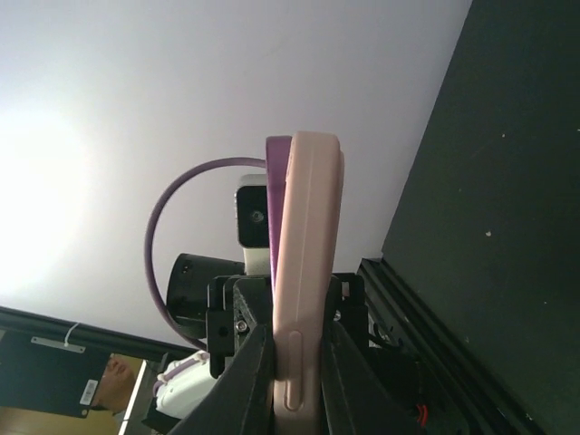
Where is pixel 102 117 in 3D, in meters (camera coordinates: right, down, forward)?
(-0.307, -0.169, 0.588)

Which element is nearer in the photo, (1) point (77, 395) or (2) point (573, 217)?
(2) point (573, 217)

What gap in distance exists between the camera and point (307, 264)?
8.0cm

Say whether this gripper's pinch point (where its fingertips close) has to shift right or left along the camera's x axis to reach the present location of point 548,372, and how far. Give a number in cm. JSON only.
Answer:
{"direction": "right", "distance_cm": 19.9}

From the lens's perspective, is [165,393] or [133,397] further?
[133,397]

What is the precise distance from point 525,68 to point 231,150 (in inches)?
17.09

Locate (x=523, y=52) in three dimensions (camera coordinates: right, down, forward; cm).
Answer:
(26.7, -18.8, 39.5)

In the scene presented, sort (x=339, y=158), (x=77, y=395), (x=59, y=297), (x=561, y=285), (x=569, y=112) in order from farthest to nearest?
(x=77, y=395) > (x=59, y=297) > (x=569, y=112) > (x=561, y=285) > (x=339, y=158)

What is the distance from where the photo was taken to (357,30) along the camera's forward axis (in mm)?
577

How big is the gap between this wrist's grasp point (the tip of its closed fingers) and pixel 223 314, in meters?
0.137

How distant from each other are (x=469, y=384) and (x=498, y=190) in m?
0.201

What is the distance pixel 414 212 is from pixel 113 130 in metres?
0.514

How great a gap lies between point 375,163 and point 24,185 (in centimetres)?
62.5

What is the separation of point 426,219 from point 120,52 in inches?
21.37

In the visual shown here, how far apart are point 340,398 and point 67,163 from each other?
26.77 inches

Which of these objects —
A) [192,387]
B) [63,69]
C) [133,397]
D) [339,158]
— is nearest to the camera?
[339,158]

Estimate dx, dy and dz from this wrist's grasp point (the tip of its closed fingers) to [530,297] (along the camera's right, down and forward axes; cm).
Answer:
(20.8, 3.5, 20.7)

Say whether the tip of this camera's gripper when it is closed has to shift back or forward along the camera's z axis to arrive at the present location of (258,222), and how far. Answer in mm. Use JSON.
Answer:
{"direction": "forward", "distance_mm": 121}

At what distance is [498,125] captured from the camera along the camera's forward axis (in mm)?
405

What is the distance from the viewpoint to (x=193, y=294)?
11.21 inches

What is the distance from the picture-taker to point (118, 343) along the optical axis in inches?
27.57

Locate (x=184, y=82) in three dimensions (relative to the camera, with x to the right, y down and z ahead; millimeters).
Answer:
(-168, -226, 584)

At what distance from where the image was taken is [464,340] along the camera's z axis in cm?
36.9

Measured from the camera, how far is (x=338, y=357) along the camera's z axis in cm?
7.1

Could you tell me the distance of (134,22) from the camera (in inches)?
21.63

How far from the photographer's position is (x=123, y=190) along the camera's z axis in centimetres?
62.8
